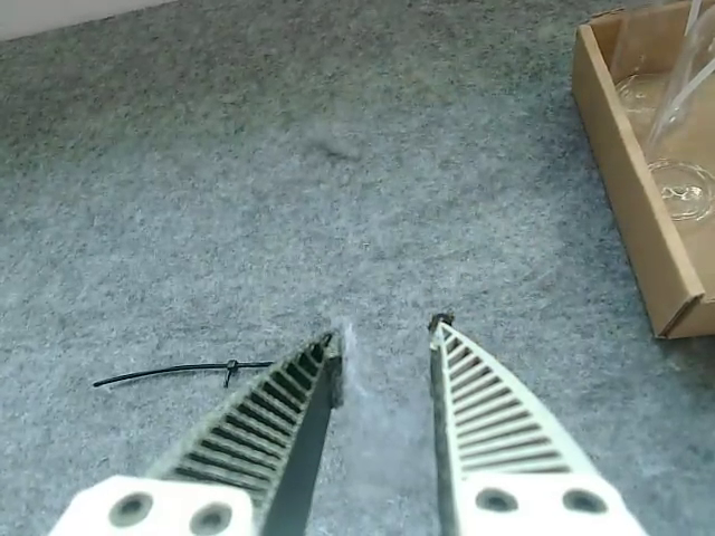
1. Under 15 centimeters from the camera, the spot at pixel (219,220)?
No.
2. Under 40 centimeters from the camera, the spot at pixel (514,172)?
Yes.
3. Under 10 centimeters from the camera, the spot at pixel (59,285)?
No.
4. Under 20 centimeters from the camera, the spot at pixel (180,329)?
No.
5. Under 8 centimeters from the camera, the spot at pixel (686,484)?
No.
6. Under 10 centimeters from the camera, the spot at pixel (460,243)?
No.
